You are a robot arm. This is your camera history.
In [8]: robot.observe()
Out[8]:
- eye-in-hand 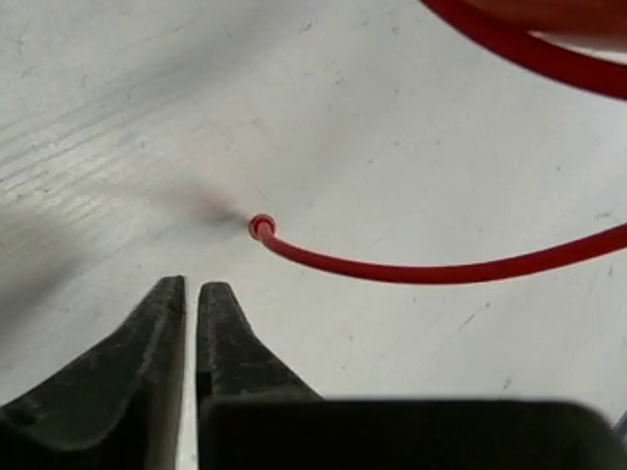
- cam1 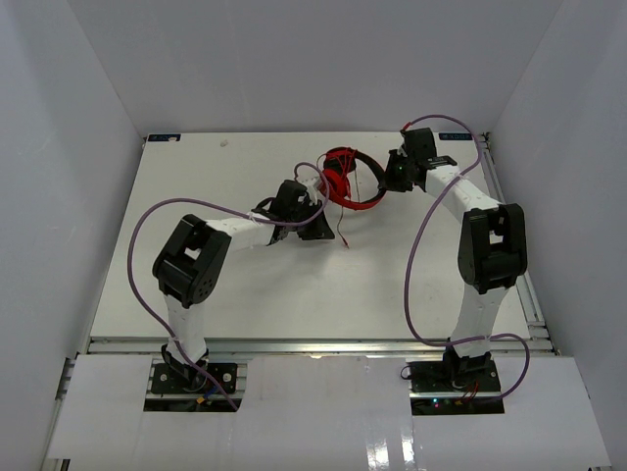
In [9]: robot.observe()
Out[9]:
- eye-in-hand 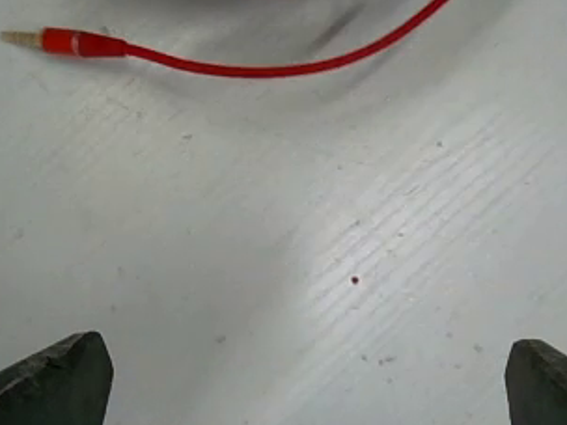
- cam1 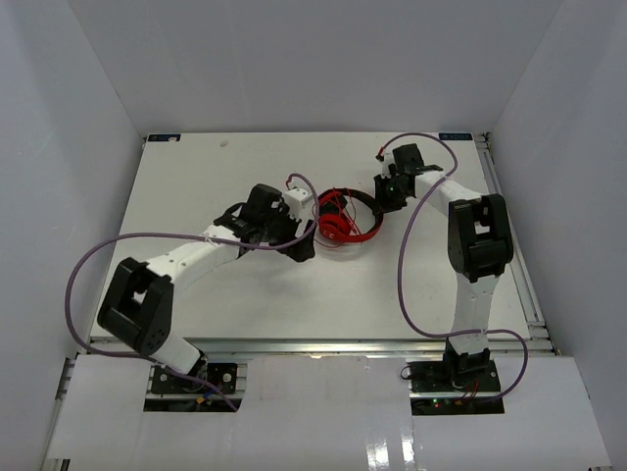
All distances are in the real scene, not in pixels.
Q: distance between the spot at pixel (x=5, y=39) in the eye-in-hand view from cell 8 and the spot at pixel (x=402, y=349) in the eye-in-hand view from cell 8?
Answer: approximately 18 centimetres
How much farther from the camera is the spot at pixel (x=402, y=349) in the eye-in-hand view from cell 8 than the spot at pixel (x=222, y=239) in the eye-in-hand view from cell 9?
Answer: 4 centimetres
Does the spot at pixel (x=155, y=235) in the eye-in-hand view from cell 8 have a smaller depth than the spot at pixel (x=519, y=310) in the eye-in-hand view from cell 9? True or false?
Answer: true
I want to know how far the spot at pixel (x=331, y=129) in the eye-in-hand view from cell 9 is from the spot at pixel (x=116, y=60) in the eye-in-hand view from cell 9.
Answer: approximately 7 centimetres
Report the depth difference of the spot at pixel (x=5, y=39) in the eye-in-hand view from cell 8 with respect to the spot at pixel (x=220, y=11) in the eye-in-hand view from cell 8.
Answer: approximately -4 centimetres
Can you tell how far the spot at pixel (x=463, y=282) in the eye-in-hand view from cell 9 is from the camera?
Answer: approximately 25 centimetres
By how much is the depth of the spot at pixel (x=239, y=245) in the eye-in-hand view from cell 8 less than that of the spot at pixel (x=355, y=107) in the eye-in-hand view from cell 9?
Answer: 4 centimetres
